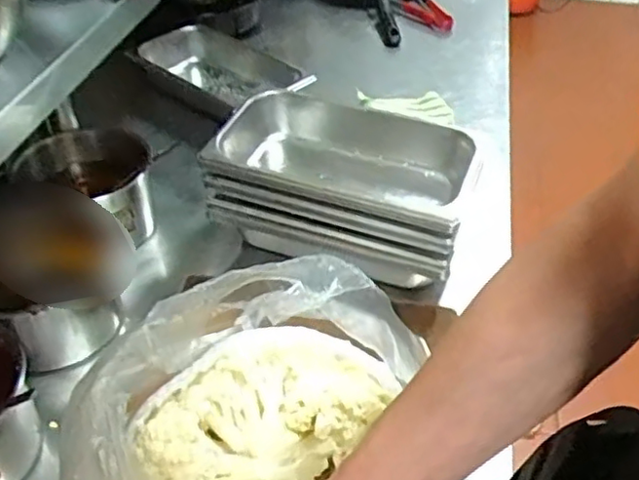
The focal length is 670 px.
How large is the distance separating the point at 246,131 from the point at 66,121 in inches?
9.51

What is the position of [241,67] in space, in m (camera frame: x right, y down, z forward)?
(-0.145, -0.319, 1.249)

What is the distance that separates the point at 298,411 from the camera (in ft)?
1.802

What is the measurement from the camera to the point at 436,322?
0.765 metres

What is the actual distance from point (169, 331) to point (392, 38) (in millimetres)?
1054

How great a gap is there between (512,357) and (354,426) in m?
0.181

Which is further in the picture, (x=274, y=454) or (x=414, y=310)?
(x=414, y=310)

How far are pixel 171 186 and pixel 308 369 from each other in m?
0.550

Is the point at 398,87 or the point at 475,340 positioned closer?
the point at 475,340

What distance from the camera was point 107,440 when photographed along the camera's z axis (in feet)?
1.406

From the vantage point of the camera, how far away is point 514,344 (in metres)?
0.374

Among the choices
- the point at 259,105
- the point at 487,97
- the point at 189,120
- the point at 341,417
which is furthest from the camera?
the point at 487,97

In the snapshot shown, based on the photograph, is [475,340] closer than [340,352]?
Yes

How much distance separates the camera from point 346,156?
912 millimetres

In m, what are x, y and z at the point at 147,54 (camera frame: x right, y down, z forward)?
(-0.320, -0.346, 1.261)

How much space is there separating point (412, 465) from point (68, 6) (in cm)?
72.7

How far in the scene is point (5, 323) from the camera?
0.700 m

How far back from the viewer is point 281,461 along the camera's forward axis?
0.529 m

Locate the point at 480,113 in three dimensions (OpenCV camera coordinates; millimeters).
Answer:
(288, -225, 1186)

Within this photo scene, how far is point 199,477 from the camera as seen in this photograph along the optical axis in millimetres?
475

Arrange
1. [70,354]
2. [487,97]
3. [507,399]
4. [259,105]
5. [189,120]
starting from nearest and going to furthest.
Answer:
[507,399]
[70,354]
[259,105]
[189,120]
[487,97]

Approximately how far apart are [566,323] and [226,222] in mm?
563

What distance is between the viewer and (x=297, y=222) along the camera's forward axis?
0.827 metres
